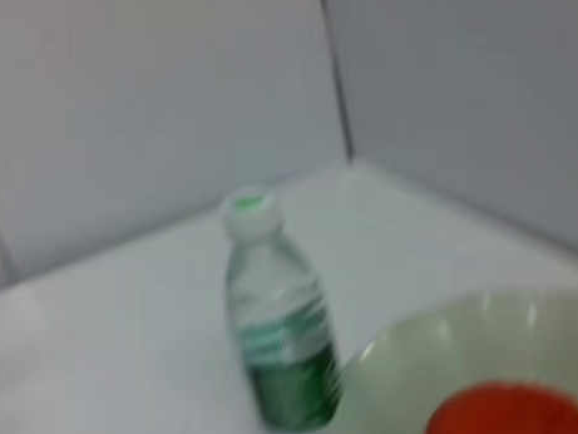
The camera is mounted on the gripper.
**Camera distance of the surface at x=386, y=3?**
The camera is 74.2 centimetres from the surface at x=386, y=3.

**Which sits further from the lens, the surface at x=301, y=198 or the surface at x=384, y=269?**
The surface at x=301, y=198 is the farther one.

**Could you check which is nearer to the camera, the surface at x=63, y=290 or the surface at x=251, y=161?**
The surface at x=63, y=290.

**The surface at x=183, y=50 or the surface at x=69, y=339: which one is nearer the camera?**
The surface at x=69, y=339 is the nearer one.

